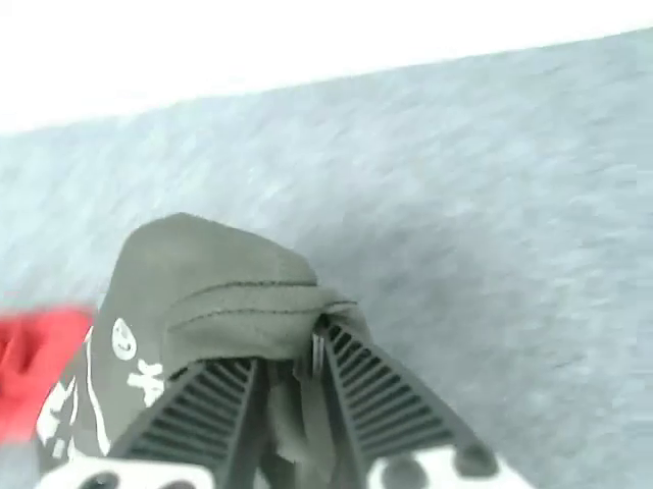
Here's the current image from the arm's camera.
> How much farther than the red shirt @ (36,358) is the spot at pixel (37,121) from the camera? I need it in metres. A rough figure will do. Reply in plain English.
Just about 0.13 metres.
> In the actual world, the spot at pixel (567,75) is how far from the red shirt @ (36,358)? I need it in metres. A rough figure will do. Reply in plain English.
About 0.49 metres, straight-line.
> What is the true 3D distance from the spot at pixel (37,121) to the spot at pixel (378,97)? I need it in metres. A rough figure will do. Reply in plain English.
Straight line: 0.33 metres.
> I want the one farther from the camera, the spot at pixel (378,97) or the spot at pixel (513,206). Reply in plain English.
The spot at pixel (378,97) lies farther out.
